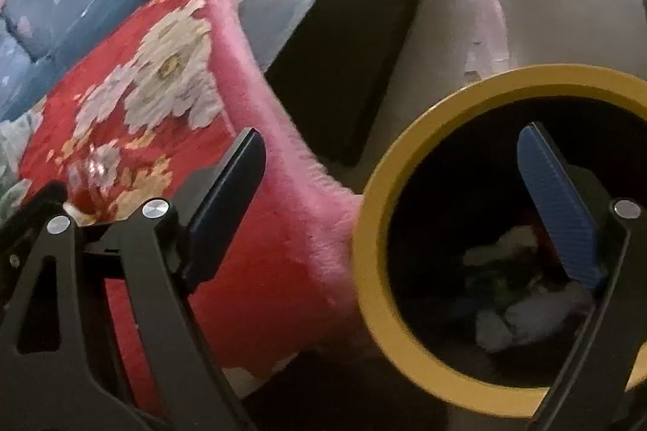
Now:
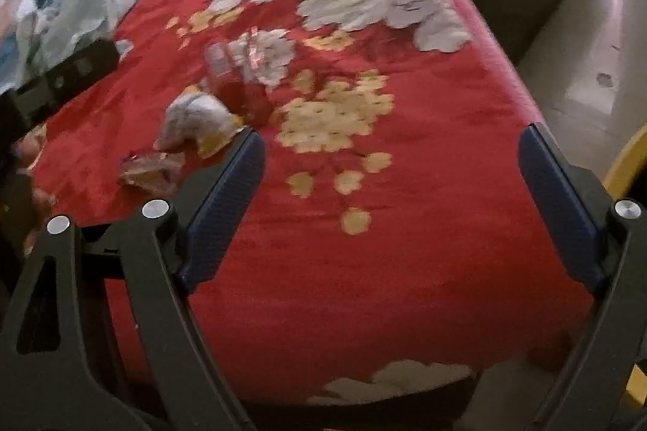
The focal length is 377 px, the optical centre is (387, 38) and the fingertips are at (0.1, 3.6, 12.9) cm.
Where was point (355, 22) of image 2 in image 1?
[156, 119]
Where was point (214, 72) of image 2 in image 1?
[72, 188]
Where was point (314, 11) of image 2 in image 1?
[133, 118]
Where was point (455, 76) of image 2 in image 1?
[208, 145]
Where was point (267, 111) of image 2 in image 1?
[105, 206]
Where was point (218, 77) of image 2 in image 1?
[73, 190]
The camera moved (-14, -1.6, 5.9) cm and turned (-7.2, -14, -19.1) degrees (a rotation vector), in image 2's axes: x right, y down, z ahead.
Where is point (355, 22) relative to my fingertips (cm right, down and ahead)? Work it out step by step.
Match in image 1: (156, 119)
Lens distortion: too large to triangulate
Estimated depth: about 34.2 cm
Right of the camera = (x - centre x) * depth / focal length = (355 - 387) * 34.2 / 377 = -2.9 cm
Down from the camera = (y - centre y) * depth / focal length = (22 - 38) * 34.2 / 377 = -1.5 cm
Offset = (right, down, depth) - fingertips = (-2.9, -1.5, 34.2) - (0.1, 3.6, 12.9) = (-3.0, -5.1, 21.3) cm
Between the fingers? no
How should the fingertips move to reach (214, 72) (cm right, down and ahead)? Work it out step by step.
Match in image 1: (72, 188)
Lens distortion: too large to triangulate
Estimated depth: about 29.9 cm
Right of the camera: about -14.9 cm
Down from the camera: about 2.9 cm
Offset = (right, down, depth) - fingertips = (-14.9, 2.9, 29.9) - (0.1, 3.6, 12.9) = (-15.0, -0.7, 17.0) cm
Between the fingers? no
